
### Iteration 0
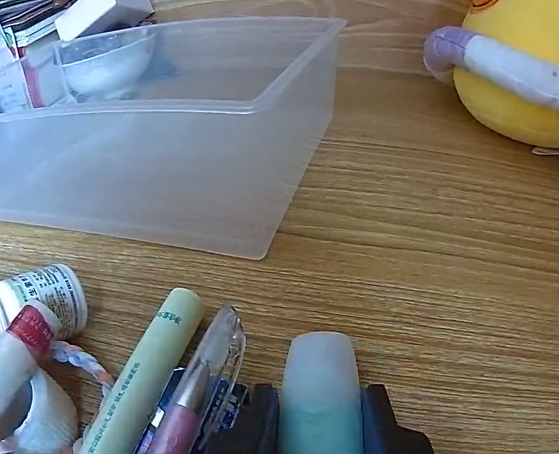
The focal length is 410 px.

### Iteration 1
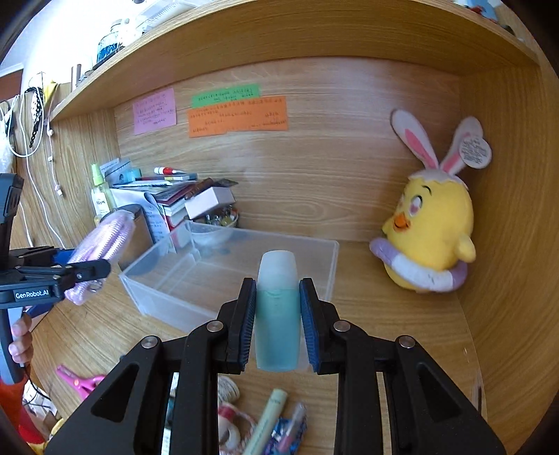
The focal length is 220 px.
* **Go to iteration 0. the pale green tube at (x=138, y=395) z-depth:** 11.3 cm
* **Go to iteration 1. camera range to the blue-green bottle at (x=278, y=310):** 10.7 cm
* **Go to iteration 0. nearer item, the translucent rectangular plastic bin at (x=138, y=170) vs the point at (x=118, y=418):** The point at (x=118, y=418)
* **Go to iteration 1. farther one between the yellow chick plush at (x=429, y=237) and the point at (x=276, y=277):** The yellow chick plush at (x=429, y=237)
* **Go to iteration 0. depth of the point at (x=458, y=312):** 14.7 cm
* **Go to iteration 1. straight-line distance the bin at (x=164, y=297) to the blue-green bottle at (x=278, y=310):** 15.8 cm
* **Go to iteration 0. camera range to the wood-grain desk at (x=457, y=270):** 16.5 cm
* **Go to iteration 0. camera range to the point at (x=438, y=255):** 17.3 cm
